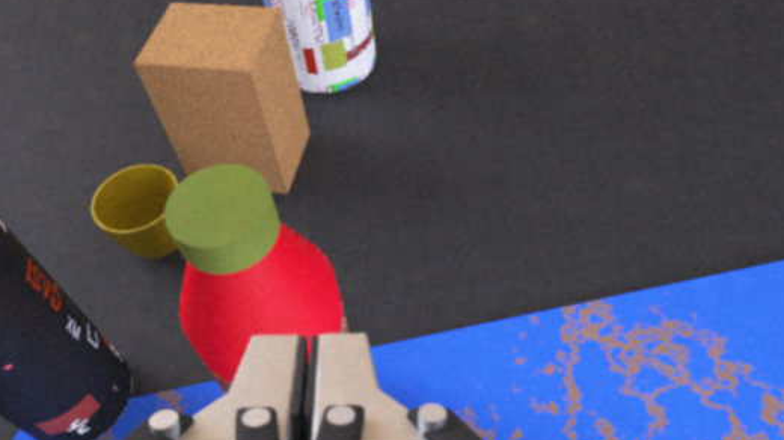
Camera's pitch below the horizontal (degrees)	53
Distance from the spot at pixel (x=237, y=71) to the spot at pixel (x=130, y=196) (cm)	11.1
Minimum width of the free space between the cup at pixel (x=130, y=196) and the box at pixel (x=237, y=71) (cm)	1.8
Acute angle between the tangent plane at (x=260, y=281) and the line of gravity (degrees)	23
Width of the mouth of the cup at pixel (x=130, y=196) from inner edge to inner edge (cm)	4.5
